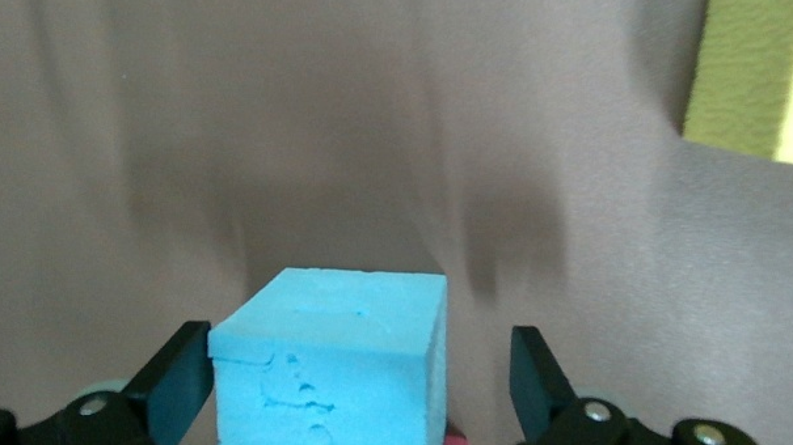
Lateral shift needed to align the end effector with the blue block at (330, 360)?
With respect to the gripper tips, the lateral displacement of the blue block at (330, 360) is 0.6 cm to the left.
how much to move the arm left or right and up or down so it lines up with the yellow block at (750, 98)
Relative to where the gripper currently aims, the yellow block at (750, 98) lies 9.4 cm to the right and 8.0 cm up.
Distance of the yellow block at (750, 98) from the lens?
The yellow block at (750, 98) sits 11.9 cm from the camera.
